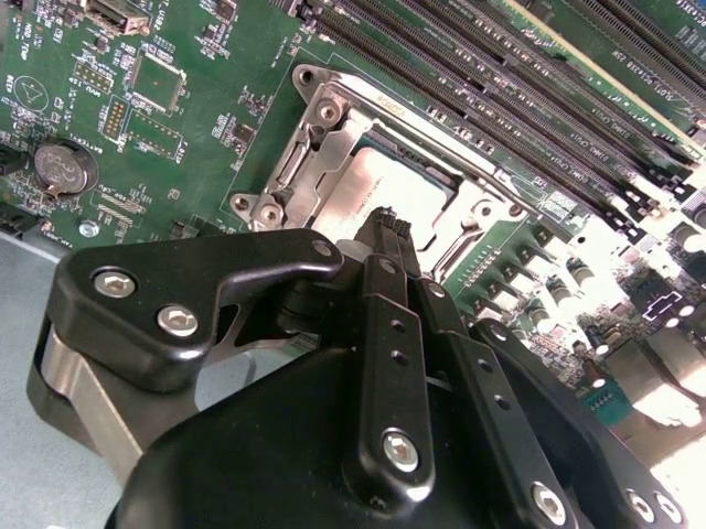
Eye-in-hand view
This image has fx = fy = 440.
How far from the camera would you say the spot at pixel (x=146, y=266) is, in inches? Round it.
3 inches
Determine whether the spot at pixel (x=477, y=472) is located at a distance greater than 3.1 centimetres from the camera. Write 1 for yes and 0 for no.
1
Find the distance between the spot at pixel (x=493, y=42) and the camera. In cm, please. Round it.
14 centimetres
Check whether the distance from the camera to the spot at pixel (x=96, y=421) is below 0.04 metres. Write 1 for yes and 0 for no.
0
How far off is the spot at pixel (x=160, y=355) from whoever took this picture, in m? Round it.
0.07 metres
